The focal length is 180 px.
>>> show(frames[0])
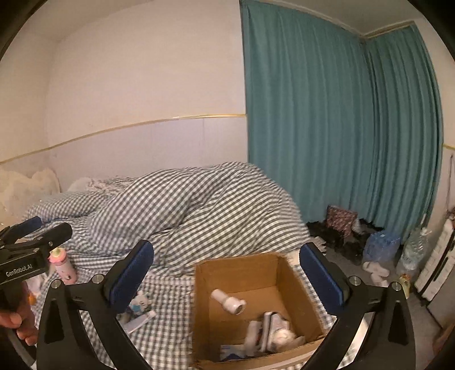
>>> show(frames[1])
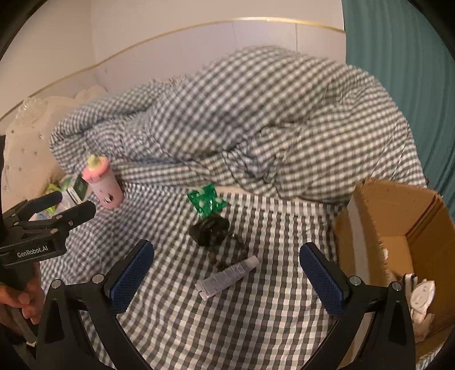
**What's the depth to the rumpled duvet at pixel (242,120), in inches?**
Around 12.8 in.

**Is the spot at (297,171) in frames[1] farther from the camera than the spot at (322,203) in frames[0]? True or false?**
False.

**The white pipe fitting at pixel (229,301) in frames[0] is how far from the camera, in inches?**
Around 15.5 in.

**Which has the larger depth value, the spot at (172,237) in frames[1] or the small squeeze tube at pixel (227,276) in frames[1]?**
The spot at (172,237) in frames[1].

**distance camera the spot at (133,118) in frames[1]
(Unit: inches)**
Around 17.9 in.

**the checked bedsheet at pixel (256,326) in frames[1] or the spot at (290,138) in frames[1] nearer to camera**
The checked bedsheet at pixel (256,326) in frames[1].

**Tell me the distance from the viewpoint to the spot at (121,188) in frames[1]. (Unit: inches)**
Around 19.2 in.

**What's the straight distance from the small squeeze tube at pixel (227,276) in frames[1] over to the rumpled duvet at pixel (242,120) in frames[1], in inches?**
Around 11.4 in.

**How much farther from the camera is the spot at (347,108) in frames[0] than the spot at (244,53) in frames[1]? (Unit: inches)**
41.5 in.

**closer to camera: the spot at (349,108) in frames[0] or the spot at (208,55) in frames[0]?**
The spot at (208,55) in frames[0].

